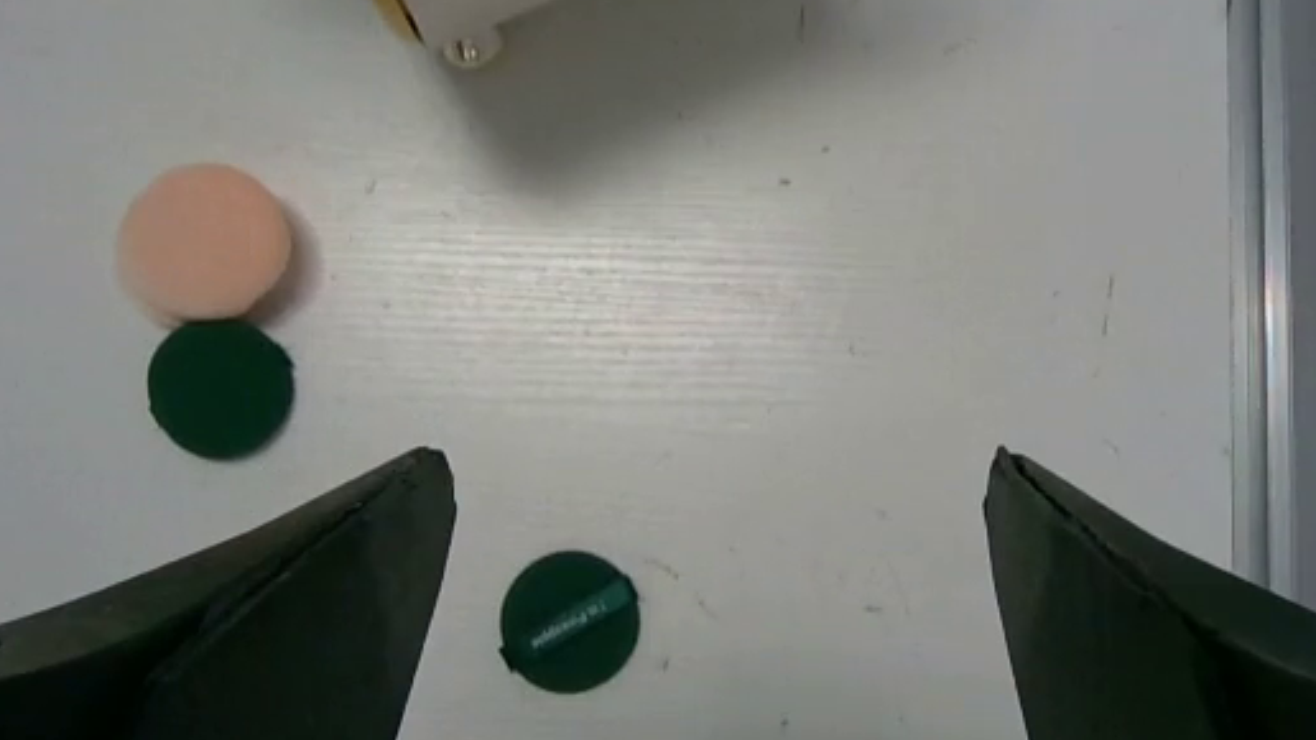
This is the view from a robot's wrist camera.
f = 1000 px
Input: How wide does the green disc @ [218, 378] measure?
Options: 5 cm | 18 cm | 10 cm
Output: 5 cm
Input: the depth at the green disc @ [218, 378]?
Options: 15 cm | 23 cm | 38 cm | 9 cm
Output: 38 cm
